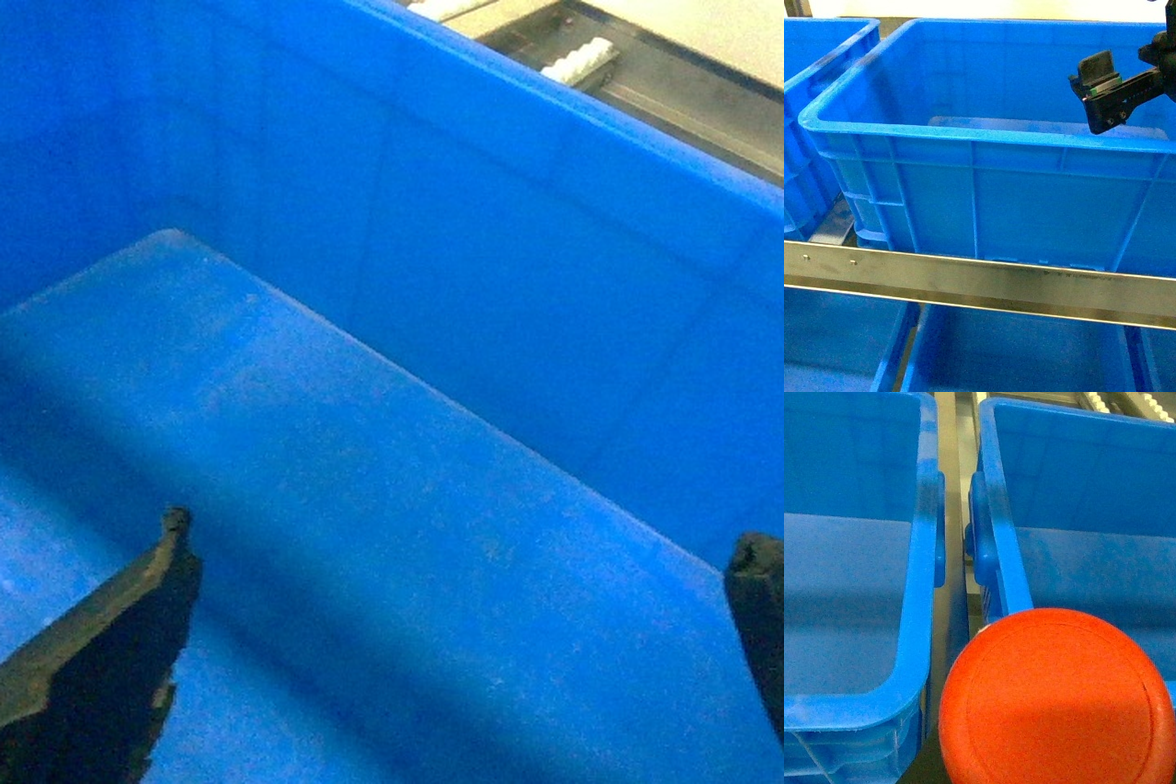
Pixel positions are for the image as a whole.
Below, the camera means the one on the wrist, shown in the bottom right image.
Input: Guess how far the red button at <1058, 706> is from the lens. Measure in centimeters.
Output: 5.9 cm
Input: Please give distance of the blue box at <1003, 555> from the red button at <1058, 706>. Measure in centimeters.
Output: 16.7 cm
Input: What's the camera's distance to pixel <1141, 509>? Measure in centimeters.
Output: 47.2 cm
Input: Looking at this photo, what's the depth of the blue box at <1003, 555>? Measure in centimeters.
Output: 22.1 cm
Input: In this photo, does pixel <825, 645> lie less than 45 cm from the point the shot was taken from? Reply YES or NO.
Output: YES
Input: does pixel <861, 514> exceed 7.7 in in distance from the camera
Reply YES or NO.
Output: YES
